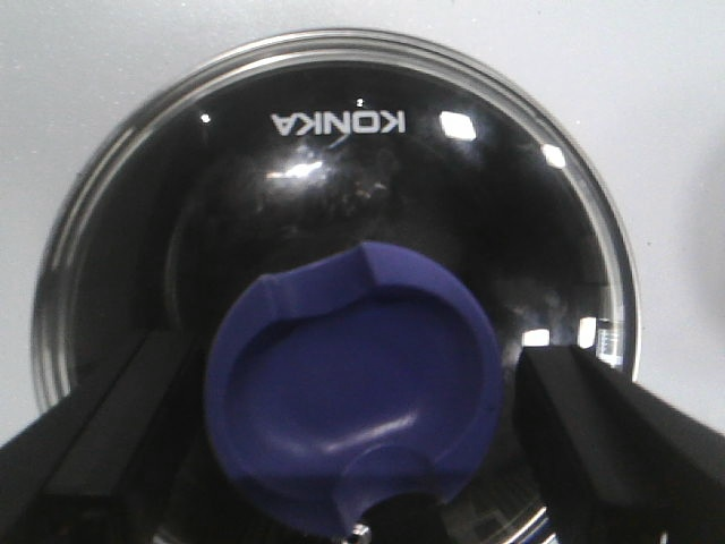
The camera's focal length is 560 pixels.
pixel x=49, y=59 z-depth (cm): 23
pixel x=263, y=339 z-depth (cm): 11
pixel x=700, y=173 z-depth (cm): 26
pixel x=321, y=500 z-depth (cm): 11
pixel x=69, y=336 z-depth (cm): 15
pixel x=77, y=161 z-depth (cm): 24
